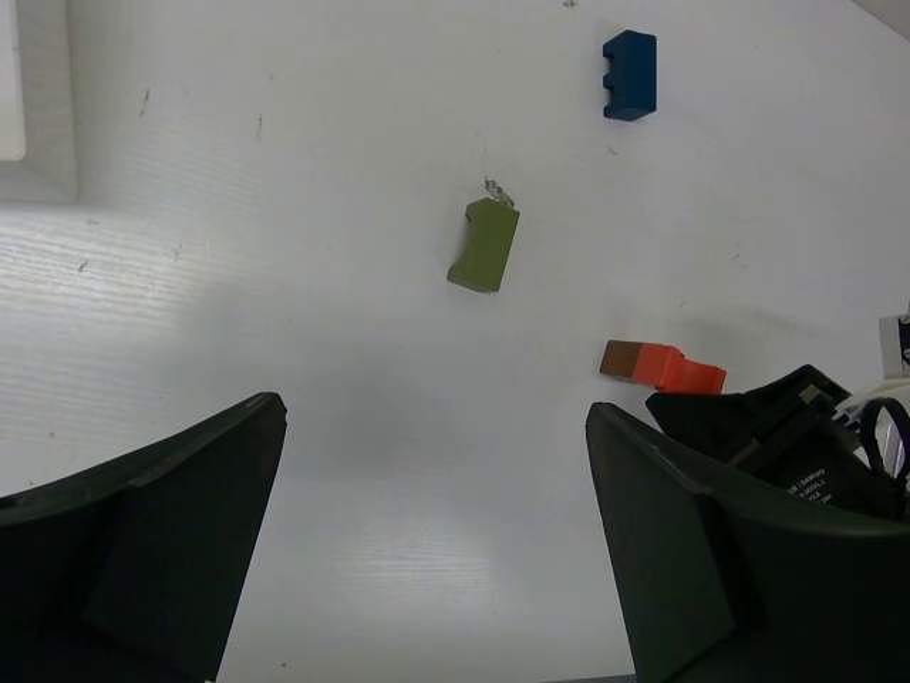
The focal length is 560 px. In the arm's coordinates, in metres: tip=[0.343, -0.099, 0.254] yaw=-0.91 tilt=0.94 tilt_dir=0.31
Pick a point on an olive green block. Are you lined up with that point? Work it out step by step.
Olive green block: pixel (478, 271)
Where the gripper would land if lowered straight down: (290, 362)
Gap right in the picture ~ 0.121 m
Gap up in the picture ~ 0.063 m
Picture right, in the arm's axes = (cos(yaw), sin(yaw)) = (cos(-0.91), sin(-0.91)) = (0.614, -0.790)
Picture up, in the arm's axes = (-sin(yaw), cos(yaw)) = (0.790, 0.614)
Move = gap right * picture right + gap up * picture up = 0.121 * (0.614, -0.790) + 0.063 * (0.790, 0.614) = (0.124, -0.057) m
New position = tip + move = (0.343, -0.099) + (0.124, -0.057) = (0.467, -0.156) m
Length of the move = sqrt(0.124**2 + (-0.057)**2) = 0.136 m
Lined up (within 0.02 m)? 0.136 >= 0.02, so no
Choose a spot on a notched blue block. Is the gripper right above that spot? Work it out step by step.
Notched blue block: pixel (630, 81)
Where the gripper would land if lowered straight down: (290, 362)
Gap right in the picture ~ 0.251 m
Gap up in the picture ~ 0.217 m
Picture right, in the arm's axes = (cos(yaw), sin(yaw)) = (cos(-0.91), sin(-0.91)) = (0.614, -0.790)
Picture up, in the arm's axes = (-sin(yaw), cos(yaw)) = (0.790, 0.614)
Move = gap right * picture right + gap up * picture up = 0.251 * (0.614, -0.790) + 0.217 * (0.790, 0.614) = (0.326, -0.065) m
New position = tip + move = (0.343, -0.099) + (0.326, -0.065) = (0.669, -0.164) m
Length of the move = sqrt(0.326**2 + (-0.065)**2) = 0.332 m
Lined up (within 0.02 m)? 0.332 >= 0.02, so no
